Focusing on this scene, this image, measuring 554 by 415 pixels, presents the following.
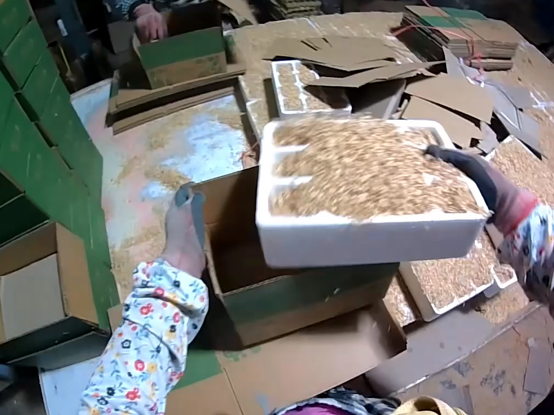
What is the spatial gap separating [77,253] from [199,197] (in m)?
0.30

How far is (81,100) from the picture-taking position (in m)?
1.08

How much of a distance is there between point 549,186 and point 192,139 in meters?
0.96

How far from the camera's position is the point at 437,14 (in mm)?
1042

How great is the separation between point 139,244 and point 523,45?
1955mm

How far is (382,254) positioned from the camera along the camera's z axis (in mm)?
332

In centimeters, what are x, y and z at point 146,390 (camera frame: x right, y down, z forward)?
(-13.0, 17.6, 27.7)

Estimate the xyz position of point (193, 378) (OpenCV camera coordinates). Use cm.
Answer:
(-14.7, 29.1, 51.4)

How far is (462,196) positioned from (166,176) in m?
0.76

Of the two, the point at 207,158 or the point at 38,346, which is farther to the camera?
the point at 207,158

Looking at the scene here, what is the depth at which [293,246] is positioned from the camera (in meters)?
0.32

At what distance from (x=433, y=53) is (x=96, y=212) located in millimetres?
1154

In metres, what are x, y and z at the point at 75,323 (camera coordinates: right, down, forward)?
(-0.336, 0.182, 0.461)

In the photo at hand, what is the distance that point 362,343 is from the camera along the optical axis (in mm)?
517

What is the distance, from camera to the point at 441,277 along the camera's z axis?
65.1cm

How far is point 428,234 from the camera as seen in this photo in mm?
313

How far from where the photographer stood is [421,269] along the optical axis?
662 mm

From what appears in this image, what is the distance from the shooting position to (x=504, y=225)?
32.6 centimetres

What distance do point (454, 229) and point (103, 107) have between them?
3.828ft
